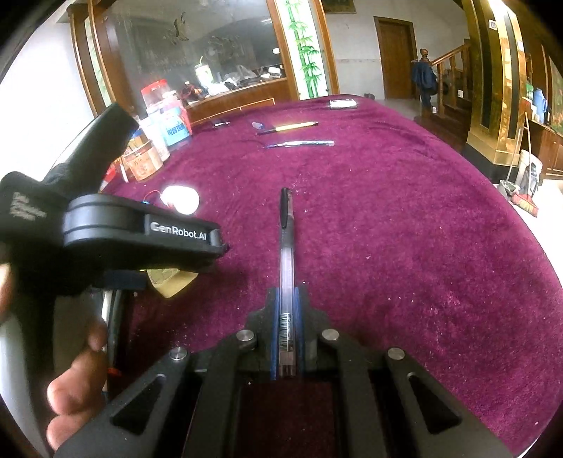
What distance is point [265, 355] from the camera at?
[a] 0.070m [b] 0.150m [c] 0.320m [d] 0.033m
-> a
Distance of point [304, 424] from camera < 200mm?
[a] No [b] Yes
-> b
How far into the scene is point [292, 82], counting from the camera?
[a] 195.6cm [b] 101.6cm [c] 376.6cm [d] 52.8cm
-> b
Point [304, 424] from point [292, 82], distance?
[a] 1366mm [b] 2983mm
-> a
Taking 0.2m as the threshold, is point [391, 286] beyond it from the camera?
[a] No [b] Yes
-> a
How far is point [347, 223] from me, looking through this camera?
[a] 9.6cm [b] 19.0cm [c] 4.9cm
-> b
